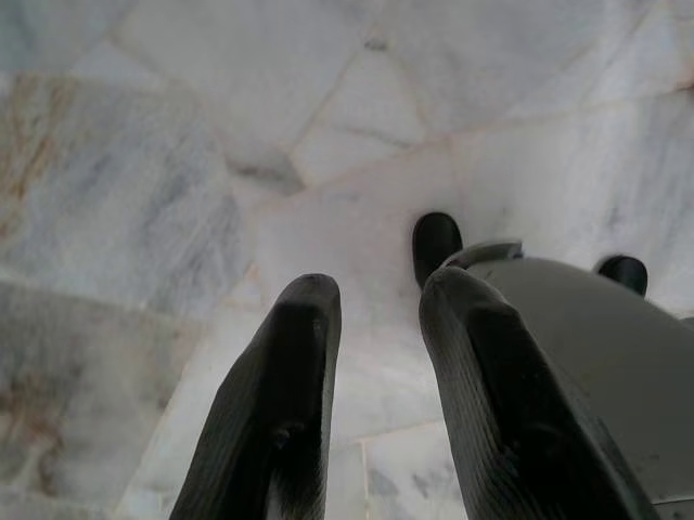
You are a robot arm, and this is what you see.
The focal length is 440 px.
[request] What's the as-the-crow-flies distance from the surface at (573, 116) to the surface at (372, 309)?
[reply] 0.406 m
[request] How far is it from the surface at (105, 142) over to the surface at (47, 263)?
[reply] 0.212 m
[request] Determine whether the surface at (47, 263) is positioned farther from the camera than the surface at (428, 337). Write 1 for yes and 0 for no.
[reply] 1
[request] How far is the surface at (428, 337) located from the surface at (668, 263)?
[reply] 0.709 m
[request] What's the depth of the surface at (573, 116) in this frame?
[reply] 0.637 m
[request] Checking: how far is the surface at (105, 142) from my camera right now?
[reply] 0.671 m
